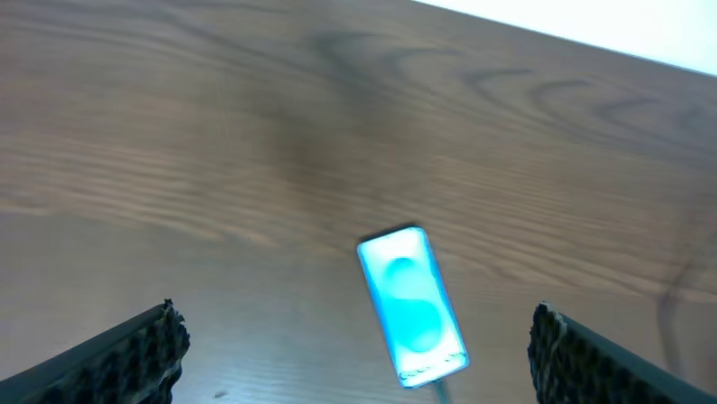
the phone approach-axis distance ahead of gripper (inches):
8.5
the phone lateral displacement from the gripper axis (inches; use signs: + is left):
-2.4
